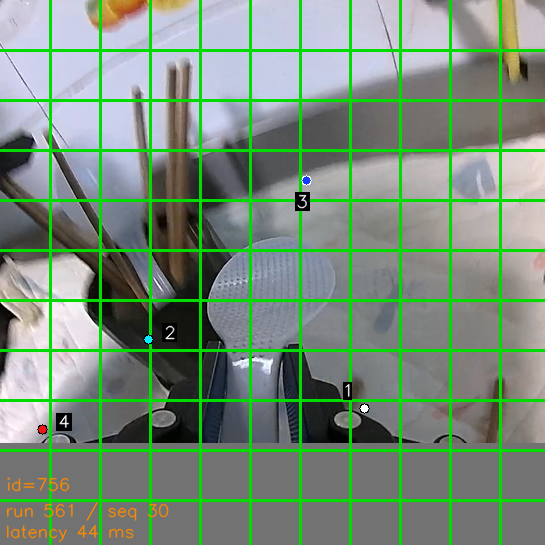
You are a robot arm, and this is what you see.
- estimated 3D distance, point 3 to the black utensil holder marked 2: 199 millimeters
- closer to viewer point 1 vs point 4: Point 1
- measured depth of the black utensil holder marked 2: 185 millimeters
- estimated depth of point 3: 319 millimeters
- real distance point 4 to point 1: 320 millimeters
